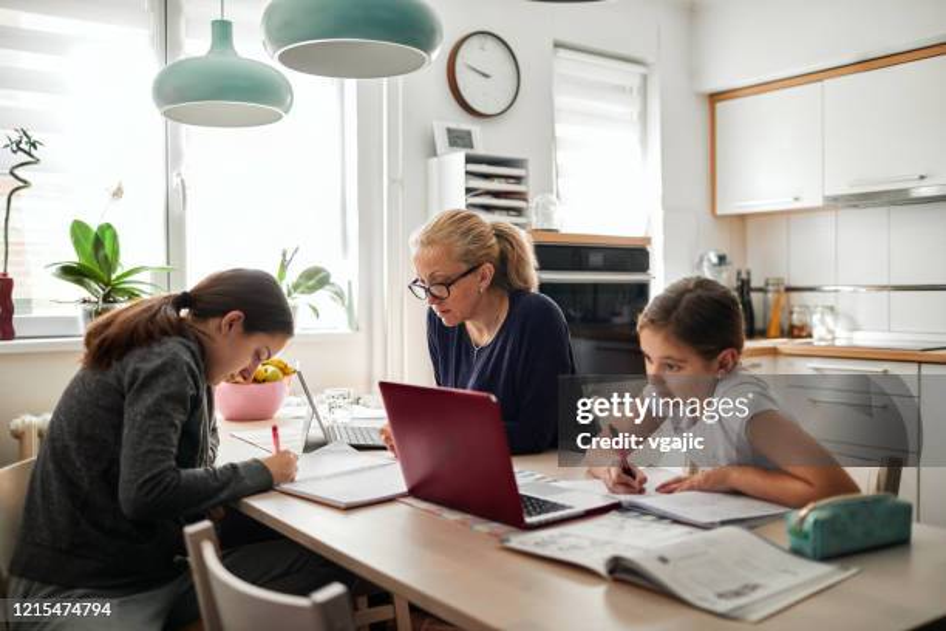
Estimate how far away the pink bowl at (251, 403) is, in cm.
249.4
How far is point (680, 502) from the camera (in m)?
1.351
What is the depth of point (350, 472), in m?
1.664
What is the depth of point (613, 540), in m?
1.210
